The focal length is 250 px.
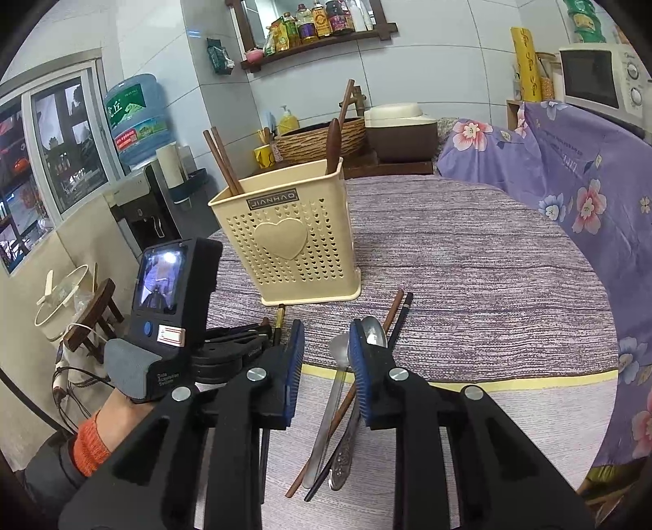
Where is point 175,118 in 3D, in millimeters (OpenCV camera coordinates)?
(-669, -642, 825)

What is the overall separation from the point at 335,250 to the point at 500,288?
0.671ft

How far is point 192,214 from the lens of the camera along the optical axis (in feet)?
3.153

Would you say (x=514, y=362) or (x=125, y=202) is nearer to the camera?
(x=514, y=362)

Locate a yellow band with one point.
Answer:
(529, 382)

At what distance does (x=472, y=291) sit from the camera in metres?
0.259

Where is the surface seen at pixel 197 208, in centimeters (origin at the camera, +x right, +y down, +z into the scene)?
(-57.1, -24.3, 98.5)

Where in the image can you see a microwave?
(603, 77)

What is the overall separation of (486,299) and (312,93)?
3.938 ft

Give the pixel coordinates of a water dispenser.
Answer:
[138,122]

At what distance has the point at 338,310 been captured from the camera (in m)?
0.292

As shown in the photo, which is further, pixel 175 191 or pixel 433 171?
pixel 175 191

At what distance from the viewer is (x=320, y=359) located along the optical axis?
0.797 ft

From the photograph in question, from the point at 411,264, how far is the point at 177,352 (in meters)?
0.290

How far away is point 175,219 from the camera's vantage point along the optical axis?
2.844 feet

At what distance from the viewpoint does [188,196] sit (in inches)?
33.09

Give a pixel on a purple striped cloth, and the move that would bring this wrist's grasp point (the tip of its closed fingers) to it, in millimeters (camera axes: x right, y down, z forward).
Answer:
(468,265), offset (186, -34, 163)

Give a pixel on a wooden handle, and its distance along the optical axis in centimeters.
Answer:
[332, 142], 23.0 centimeters

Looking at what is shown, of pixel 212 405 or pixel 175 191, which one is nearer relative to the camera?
pixel 212 405

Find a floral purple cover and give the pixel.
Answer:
[570,175]

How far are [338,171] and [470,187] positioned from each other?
396mm

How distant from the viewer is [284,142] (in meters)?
0.826

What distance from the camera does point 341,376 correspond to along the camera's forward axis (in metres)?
0.222
